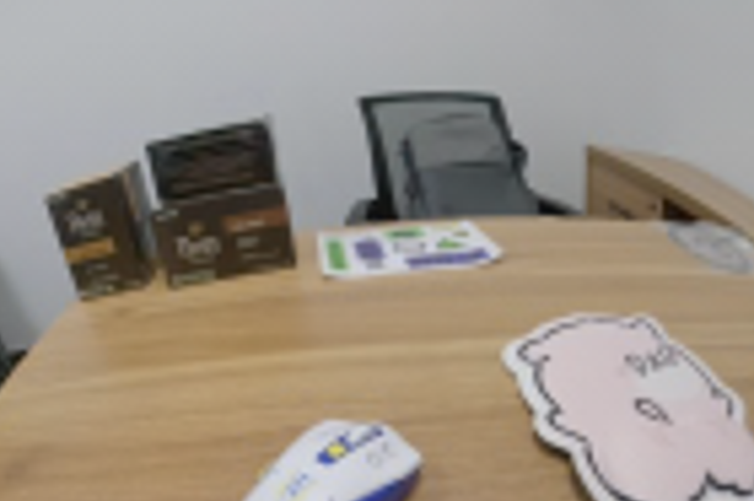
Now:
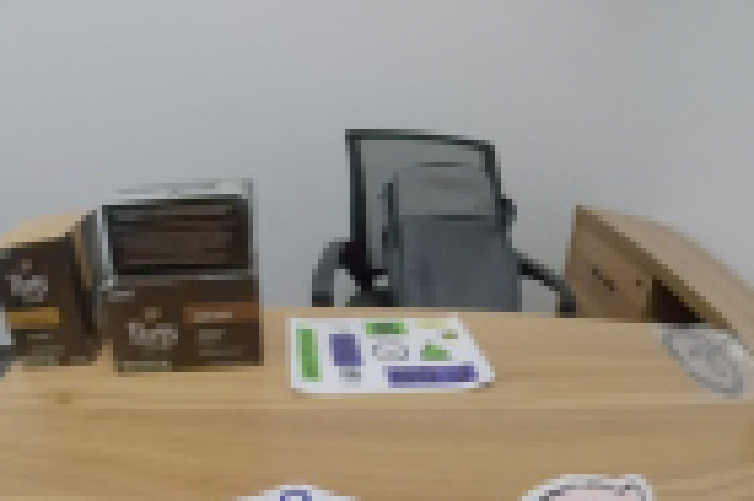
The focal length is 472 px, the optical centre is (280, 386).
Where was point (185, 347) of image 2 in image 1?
[227, 255]
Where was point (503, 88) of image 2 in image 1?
[502, 47]
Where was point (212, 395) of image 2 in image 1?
[254, 290]
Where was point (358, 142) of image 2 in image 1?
[371, 107]
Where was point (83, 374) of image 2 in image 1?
[138, 295]
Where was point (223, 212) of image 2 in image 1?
[249, 136]
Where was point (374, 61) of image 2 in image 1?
[377, 35]
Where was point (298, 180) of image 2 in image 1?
[322, 153]
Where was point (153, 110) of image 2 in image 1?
[176, 103]
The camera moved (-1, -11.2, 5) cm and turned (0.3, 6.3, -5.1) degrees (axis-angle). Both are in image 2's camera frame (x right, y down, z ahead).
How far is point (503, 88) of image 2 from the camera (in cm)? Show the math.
Same point in image 1: (502, 47)
Lens distortion: too large to triangulate
Depth by eye ≈ 126.0 cm
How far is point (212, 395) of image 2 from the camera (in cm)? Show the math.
Same point in image 1: (254, 290)
Lens distortion: small
Corrected for the turn = (254, 290) rotated by (-0.3, -6.3, 5.1) degrees = (210, 287)
Disparity in y = 287 − 395 = -108 px
Pixels from centre = 287 − 386 = -99 px
Depth = (focal length × move down − pixels from centre × move ahead) ÷ disparity = (472 × (-11.2) − (-99) × 5) ÷ (-108) = (-5286.4 − (-495)) ÷ (-108) = -4791.4 ÷ (-108) = 44.4 cm
